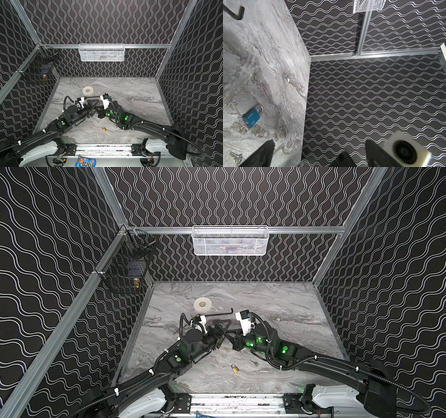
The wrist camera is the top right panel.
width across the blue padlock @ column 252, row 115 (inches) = 1.5
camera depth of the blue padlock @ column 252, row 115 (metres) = 0.276
